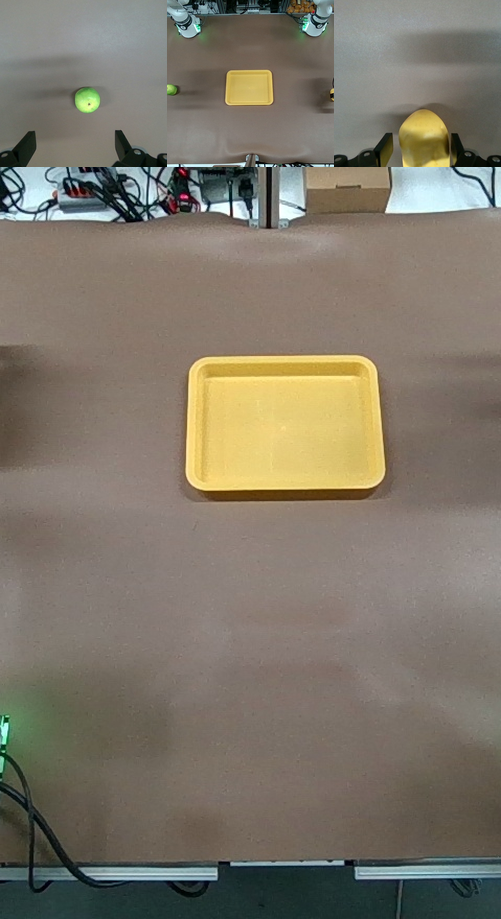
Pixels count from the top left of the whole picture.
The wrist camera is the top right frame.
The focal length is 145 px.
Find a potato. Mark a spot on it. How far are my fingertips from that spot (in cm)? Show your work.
Where the fingertips would meet: pixel (421, 145), depth ≈ 16.4 cm
Potato: pixel (424, 146), depth ≈ 13.0 cm
Ahead = object depth − fingertip depth = 13.0 − 16.4 = -3.4 cm
Right of the fingertips ≈ 0.4 cm
Down from the fingertips ≈ -1.3 cm
Total distance = √(ahead² + right² + down²) = √((-3.4)² + 0.4² + (-1.3)²) = 3.7 cm
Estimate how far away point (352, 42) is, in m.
0.14
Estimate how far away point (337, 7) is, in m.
0.14
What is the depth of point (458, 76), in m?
0.15
